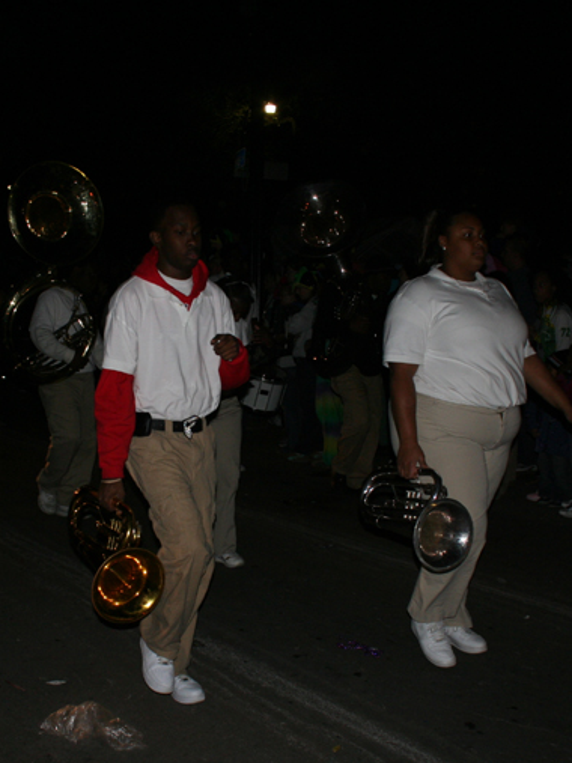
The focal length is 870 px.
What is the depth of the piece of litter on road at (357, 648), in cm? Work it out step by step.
Endpoints: (338, 643), (381, 654)
Real size ≈ 23.6 cm
Apparent size = √((381 - 338)² + (654 - 643)²) = 44 px
Depth = focal length × real size / apparent size = 870 × 23.6 / 44 = 466.6 cm
